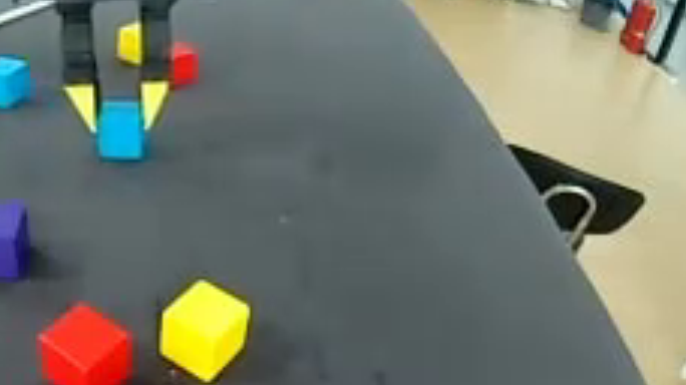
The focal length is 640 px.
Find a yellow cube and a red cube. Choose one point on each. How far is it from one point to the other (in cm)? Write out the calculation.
Yellow cube: at (206, 326), depth ≈ 29.2 cm
Red cube: at (85, 347), depth ≈ 27.1 cm
Difference across the image ≈ 5.2 cm
Depth difference = 29.2 - 27.1 = 2.1 cm
Straight-line distance = sqrt(difference across the image^2 + depth difference^2) = sqrt(5.2^2 + 2.1^2) = 5.6 cm
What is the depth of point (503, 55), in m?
3.055
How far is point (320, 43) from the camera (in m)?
0.660
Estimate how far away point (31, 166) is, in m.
0.418
